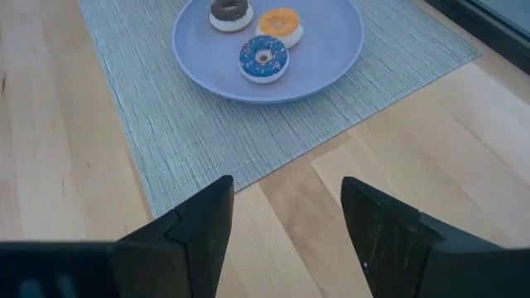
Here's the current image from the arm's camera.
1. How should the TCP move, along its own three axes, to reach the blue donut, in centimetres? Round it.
1 cm left; 5 cm up; 19 cm forward.
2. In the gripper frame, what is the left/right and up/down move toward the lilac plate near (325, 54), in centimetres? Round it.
5 cm right; 5 cm up.
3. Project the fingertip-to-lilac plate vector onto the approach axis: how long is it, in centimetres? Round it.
About 21 cm.
